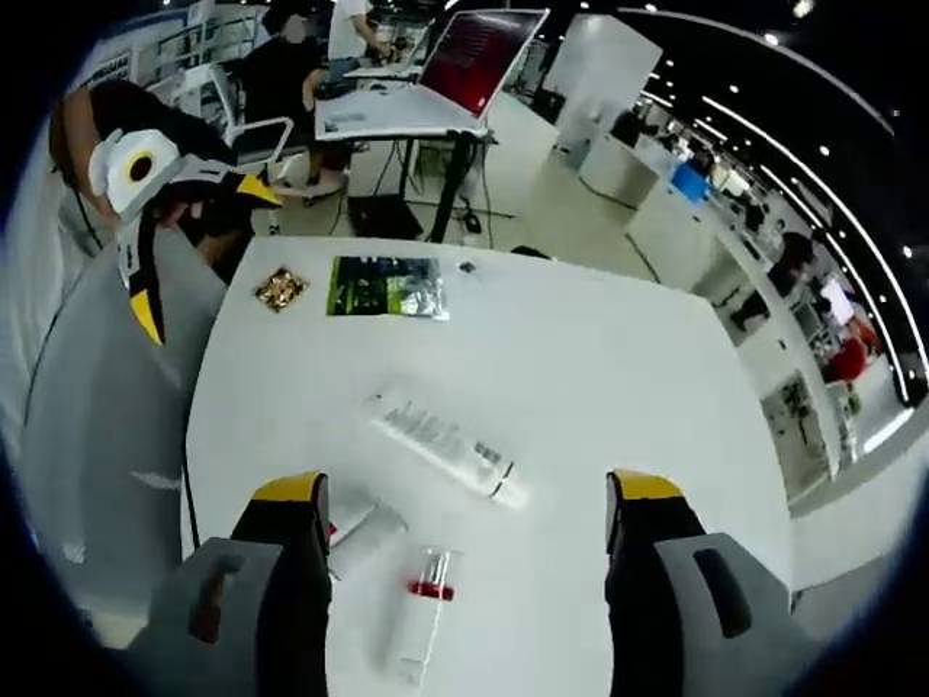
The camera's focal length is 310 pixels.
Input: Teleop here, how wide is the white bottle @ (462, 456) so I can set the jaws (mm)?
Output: 42 millimeters.
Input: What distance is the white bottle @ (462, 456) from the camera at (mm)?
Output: 278 millimeters.
